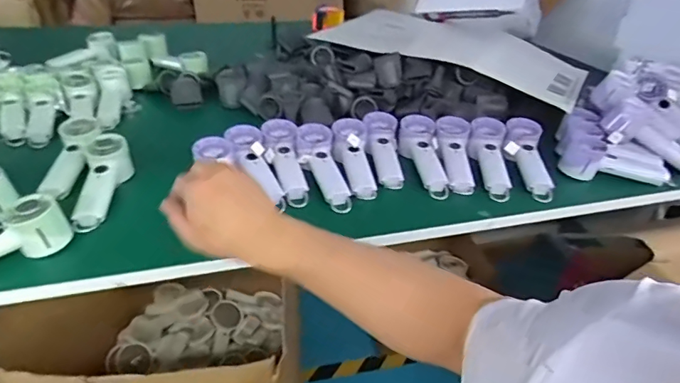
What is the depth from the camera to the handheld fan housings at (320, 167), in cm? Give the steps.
Edge pixels: (310, 123), (338, 213)
Real size across the view ≈ 16.1 cm
Size in pixels = sqrt((338 - 310)^2 + (213 - 123)^2) = 94 px
Focal length ≈ 460 px
Depth = focal length * real size / size in pixels = 460 * 16.1 / 94 = 78.8 cm
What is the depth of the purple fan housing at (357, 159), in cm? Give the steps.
Edge pixels: (346, 118), (362, 199)
Real size across the view ≈ 14.5 cm
Size in pixels = sqrt((362 - 346)^2 + (199 - 118)^2) = 83 px
Depth = focal length * real size / size in pixels = 460 * 14.5 / 83 = 80.4 cm
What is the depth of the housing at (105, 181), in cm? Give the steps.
Edge pixels: (111, 132), (90, 231)
Real size across the view ≈ 15.8 cm
Size in pixels = sqrt((111 - 90)^2 + (231 - 132)^2) = 101 px
Depth = focal length * real size / size in pixels = 460 * 15.8 / 101 = 72.0 cm
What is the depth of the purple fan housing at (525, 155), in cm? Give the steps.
Edge pixels: (517, 117), (535, 200)
Real size across the view ≈ 15.3 cm
Size in pixels = sqrt((535 - 517)^2 + (200 - 117)^2) = 85 px
Depth = focal length * real size / size in pixels = 460 * 15.3 / 85 = 82.8 cm
